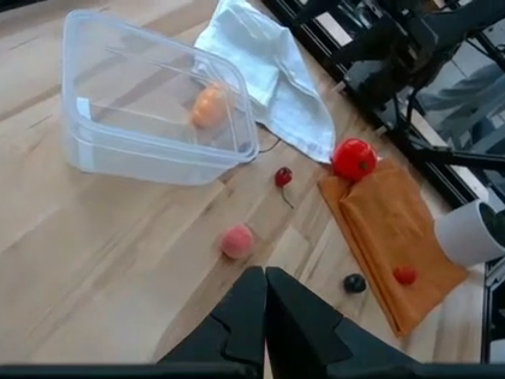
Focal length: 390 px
What's the along-axis gap between the gripper tips and the orange toy fruit at (x=210, y=109)?
Along the gripper's pointing direction, the orange toy fruit at (x=210, y=109) lies ahead of the fingertips by 339 millimetres.
Would you say the end effector should go up or down, in its camera view, to point directly at the orange toy fruit at (x=210, y=109)?
To aim directly at the orange toy fruit at (x=210, y=109), the end effector must shift, in its own camera frame, up.
Give the horizontal offset in the image from the fingertips to the orange toy fruit at (x=210, y=109).
Measured left/right from the fingertips, the orange toy fruit at (x=210, y=109) sits 38 millimetres left.
